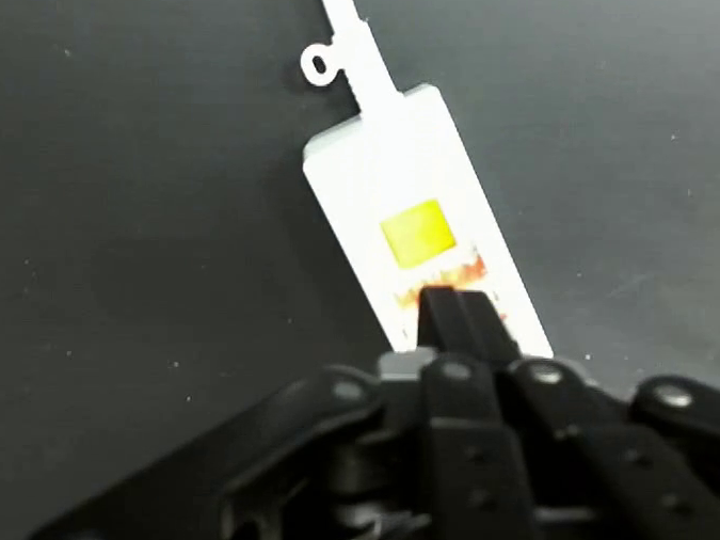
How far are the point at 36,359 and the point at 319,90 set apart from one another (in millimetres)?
161

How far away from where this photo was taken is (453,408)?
0.118 meters

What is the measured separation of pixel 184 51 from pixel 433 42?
0.288 ft

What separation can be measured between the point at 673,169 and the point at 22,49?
0.238 metres

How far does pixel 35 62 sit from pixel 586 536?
0.252 metres

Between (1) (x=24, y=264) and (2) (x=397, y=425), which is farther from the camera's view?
(1) (x=24, y=264)

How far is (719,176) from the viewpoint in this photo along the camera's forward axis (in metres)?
0.291

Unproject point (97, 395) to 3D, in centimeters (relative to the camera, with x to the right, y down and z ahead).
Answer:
(-11.0, 5.2, 32.3)

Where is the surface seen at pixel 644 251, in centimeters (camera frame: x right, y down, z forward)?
(10.7, -0.7, 30.1)

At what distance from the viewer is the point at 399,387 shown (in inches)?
5.22

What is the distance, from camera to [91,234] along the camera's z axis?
0.297 metres

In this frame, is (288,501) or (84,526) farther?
(288,501)

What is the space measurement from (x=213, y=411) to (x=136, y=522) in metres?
0.240

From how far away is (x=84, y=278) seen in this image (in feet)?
0.996

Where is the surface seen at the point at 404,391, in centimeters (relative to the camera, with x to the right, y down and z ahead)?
(0.7, 2.0, 13.2)

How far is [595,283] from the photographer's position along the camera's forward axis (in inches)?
12.04

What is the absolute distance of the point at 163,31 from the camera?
0.270m

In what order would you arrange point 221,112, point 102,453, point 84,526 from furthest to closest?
point 102,453 → point 221,112 → point 84,526

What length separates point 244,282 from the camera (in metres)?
0.305

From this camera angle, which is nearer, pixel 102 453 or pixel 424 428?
pixel 424 428

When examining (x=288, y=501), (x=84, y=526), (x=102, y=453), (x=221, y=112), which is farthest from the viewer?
(x=102, y=453)

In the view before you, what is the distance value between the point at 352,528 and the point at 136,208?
200mm

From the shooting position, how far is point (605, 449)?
0.102 m
